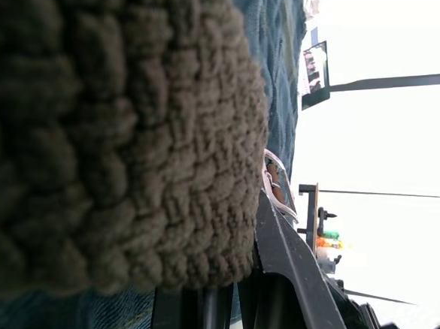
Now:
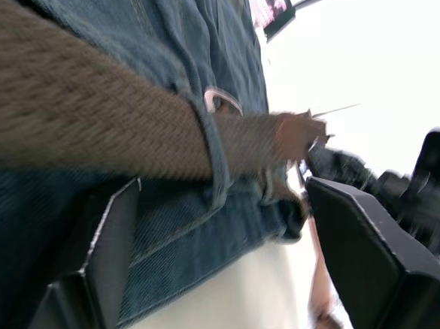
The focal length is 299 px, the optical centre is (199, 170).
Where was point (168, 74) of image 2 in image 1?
hidden
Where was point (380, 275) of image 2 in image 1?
on the gripper
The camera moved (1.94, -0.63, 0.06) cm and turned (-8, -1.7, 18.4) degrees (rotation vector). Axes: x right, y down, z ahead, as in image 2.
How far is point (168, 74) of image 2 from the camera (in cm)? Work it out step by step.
Match in image 1: hidden, so can't triangulate
Depth ~ 13.6 cm
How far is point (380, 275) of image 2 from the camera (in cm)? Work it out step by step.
Match in image 1: it moves with the camera, so can't triangulate
Depth ~ 6.2 cm
